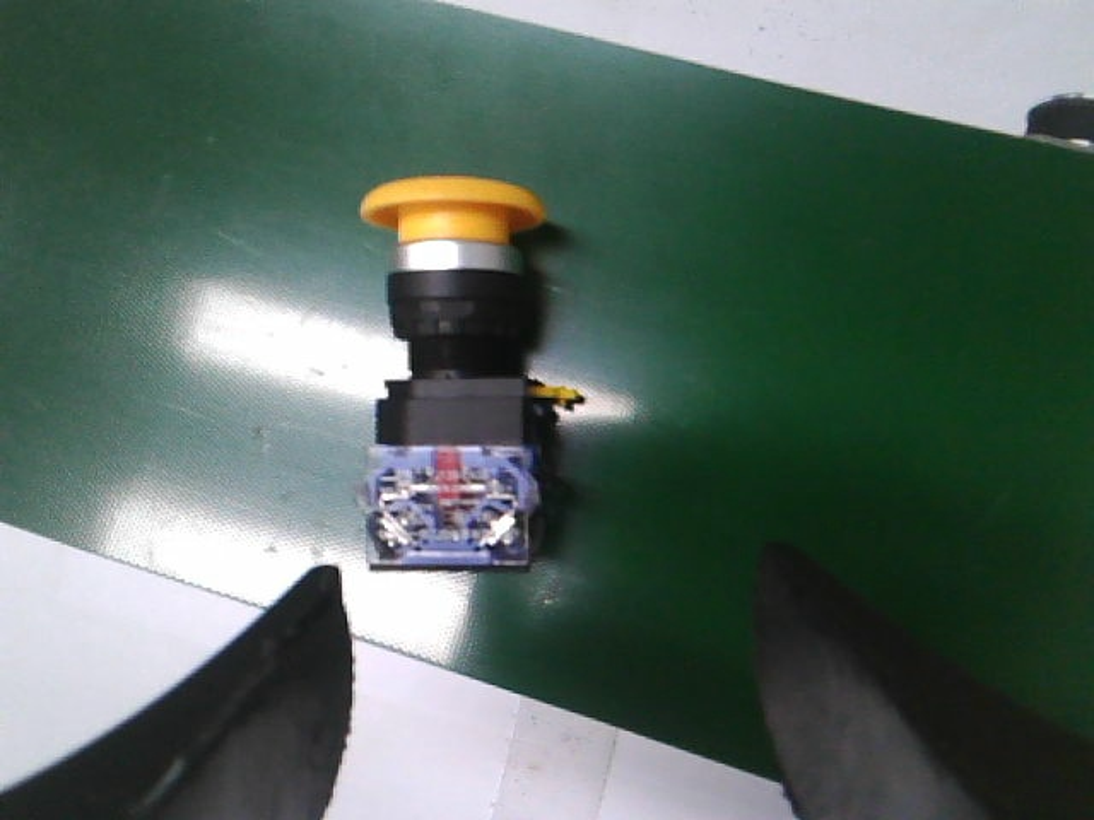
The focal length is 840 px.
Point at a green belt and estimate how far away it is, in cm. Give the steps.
Pixel: (819, 342)
Opposite edges: (474, 677), (621, 48)
Span in pixels = sqrt((621 - 474)**2 + (677 - 48)**2) = 646 px
Physical span ~ 14.8 cm
Distance = focal length * physical span / span in pixels = 840 * 14.8 / 646 = 19.2 cm
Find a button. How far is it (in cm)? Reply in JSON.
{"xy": [452, 412], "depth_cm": 15.8}
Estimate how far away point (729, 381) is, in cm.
18.9
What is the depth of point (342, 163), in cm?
20.1
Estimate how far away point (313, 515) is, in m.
0.196
